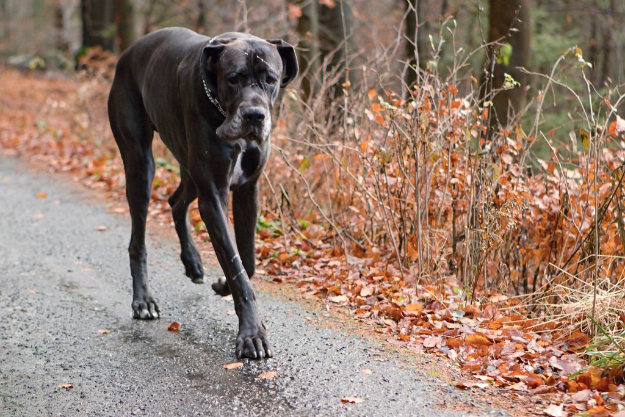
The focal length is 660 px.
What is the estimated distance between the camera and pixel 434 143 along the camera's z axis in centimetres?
537

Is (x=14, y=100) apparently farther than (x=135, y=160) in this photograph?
Yes

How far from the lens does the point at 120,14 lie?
48.0 feet

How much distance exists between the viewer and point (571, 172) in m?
5.00

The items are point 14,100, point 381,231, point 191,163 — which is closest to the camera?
point 191,163

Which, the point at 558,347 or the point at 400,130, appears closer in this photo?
the point at 558,347

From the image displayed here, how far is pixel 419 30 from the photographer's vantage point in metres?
12.4

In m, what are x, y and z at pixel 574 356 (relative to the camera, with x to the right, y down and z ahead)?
(1.62, 0.91, 4.11)

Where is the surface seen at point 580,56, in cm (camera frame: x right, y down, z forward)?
(185, -105, 459)

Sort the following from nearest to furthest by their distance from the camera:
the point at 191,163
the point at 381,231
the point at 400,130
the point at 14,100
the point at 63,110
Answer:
the point at 191,163 → the point at 400,130 → the point at 381,231 → the point at 63,110 → the point at 14,100

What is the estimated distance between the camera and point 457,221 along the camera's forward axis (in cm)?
587

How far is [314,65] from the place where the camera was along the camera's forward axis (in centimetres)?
1067

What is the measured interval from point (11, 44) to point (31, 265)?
35559 millimetres

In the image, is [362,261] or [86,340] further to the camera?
[362,261]

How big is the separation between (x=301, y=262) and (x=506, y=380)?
107 inches

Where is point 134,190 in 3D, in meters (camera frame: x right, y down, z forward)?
(-1.39, -0.14, 5.18)

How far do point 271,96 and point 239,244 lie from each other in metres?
1.21

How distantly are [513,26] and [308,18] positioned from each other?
3.73 metres

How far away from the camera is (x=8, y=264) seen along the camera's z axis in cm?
627

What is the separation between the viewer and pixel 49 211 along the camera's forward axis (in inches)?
338

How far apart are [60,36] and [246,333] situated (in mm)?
30031

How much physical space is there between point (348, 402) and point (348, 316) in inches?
55.5

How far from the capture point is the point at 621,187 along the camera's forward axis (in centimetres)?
428
